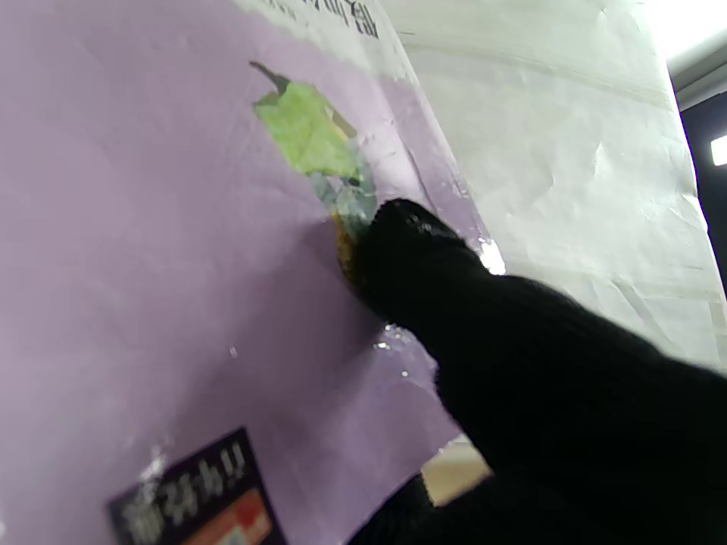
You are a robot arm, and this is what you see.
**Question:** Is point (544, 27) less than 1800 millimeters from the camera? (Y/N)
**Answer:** Y.

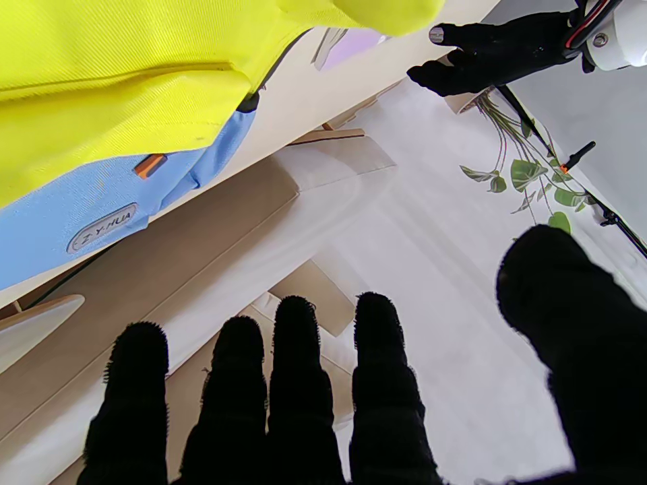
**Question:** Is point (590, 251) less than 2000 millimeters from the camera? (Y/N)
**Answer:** Y.

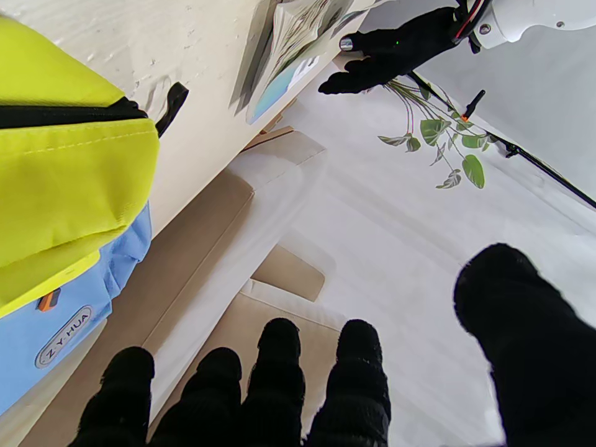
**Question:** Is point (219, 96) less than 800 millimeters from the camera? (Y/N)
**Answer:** Y.

